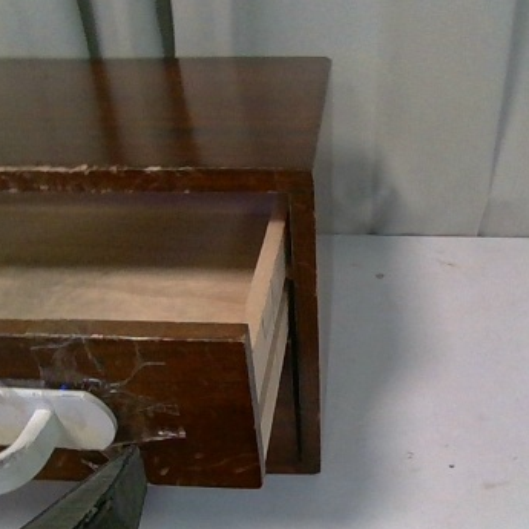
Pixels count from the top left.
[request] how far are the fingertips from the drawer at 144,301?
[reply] 26.4 cm from the fingertips.
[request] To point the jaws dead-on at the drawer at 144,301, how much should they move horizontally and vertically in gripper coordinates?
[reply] Go 11.4 cm left and 8.8 cm down.
